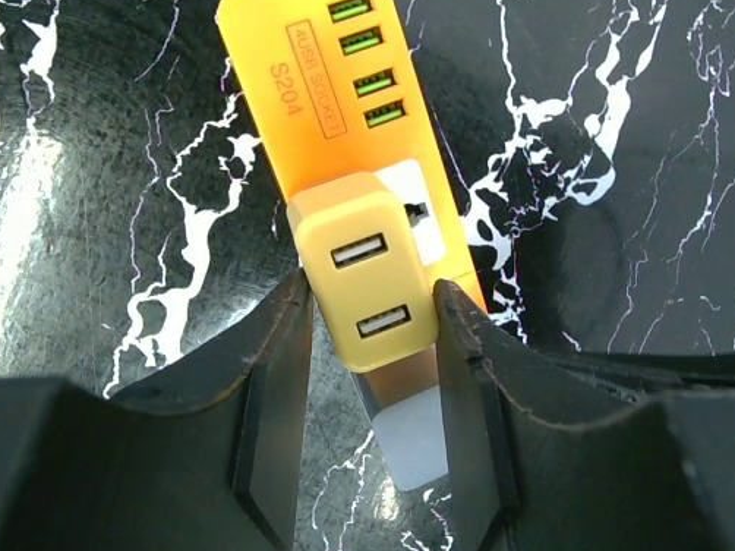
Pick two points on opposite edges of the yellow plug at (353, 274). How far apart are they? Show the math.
Actual size ≈ 2.5 cm
Edges: (314, 289), (416, 250)
Size in pixels = √((416 - 314)² + (289 - 250)²) = 109 px
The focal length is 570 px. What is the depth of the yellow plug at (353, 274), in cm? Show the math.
Depth = focal length × actual size / size in pixels = 570 × 2.5 / 109 = 13.1 cm
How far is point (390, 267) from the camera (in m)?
0.130
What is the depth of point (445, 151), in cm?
20.8
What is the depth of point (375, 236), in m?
0.130
